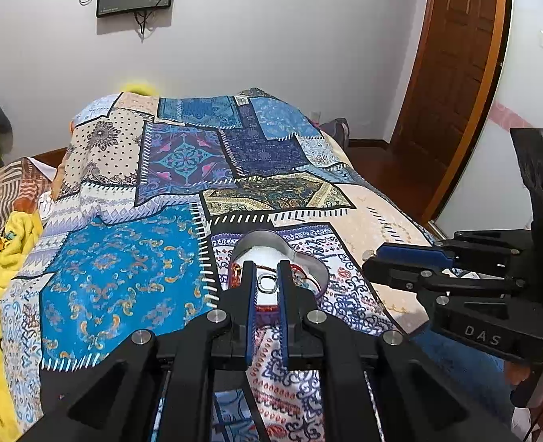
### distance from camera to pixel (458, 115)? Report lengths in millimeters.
It's about 1288 mm away.

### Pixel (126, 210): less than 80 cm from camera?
yes

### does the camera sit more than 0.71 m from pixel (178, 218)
no

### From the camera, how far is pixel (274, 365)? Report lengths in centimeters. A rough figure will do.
I'd estimate 19 cm.

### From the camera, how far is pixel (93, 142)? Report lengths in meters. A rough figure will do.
Around 0.42 m.

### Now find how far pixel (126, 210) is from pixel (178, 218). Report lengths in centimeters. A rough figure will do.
Just about 12 cm.

